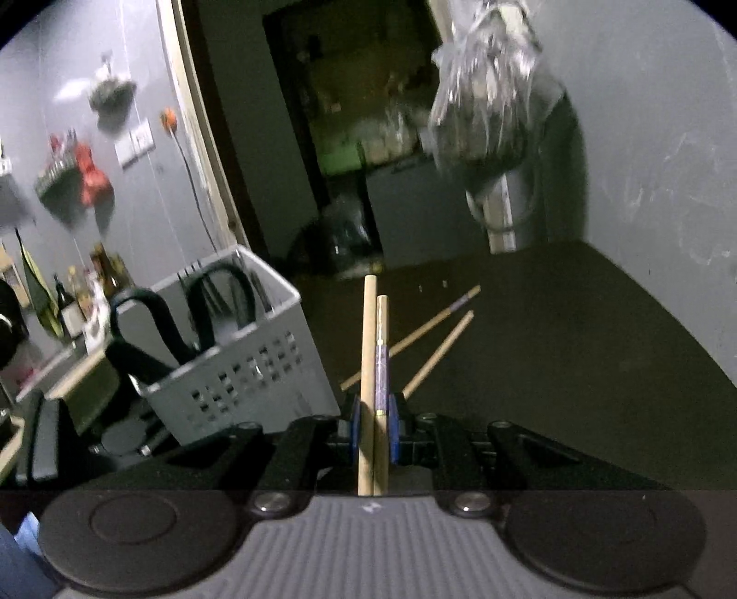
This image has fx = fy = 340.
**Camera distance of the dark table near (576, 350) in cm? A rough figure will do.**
Roughly 30 cm.

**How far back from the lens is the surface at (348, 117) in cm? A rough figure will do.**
It's 179 cm away.

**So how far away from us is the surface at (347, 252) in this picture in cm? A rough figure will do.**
It's 178 cm away.

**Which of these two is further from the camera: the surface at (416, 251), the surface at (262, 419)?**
the surface at (416, 251)

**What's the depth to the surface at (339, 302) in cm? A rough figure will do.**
Roughly 56 cm from the viewpoint.

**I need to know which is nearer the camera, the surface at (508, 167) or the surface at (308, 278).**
The surface at (508, 167) is nearer the lens.

